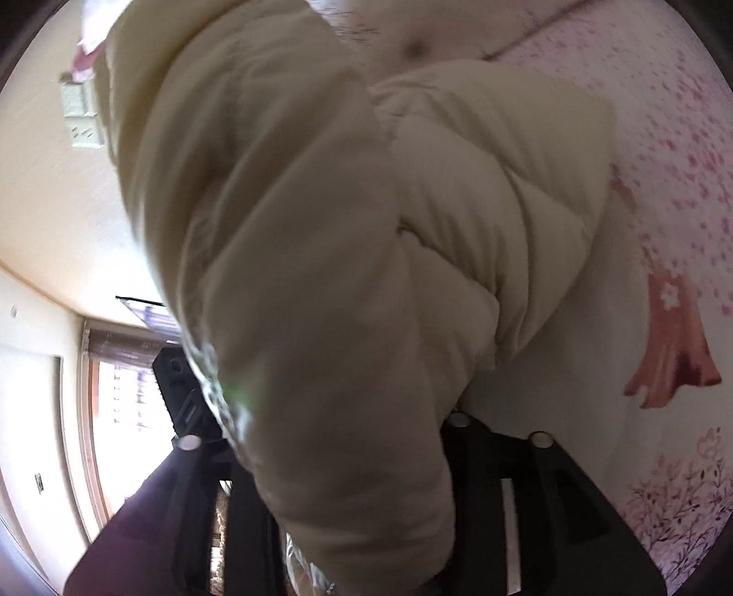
What is the distance between the point at <261, 216> and the point at <479, 331>, measured point to point, in metres? Leave out the unit.
0.059

Distance of the point at <247, 333> relative to the point at <331, 499>, in metres? Leave out the unit.
0.039

Please tell me the depth of the point at <220, 267> as seen from the camera. Measure in metres. Leave out the unit.
0.048

How far does the point at <193, 245> lie from the point of view of this shot, in metres? Leave out the unit.
0.050

depth of the point at <261, 216>
Measure in metres. Leave out the unit.
0.046

If you measured from the camera, how much farther would the point at <486, 321> be than the point at <331, 499>, in metres? Leave out the unit.
0.023

Give an estimate of the distance between the point at <220, 267> and the point at <193, 245>. Measure in metres. Leave out the unit.
0.010

From this vantage point, how far off is the point at <247, 333>, in metres? Leave out the unit.
0.049

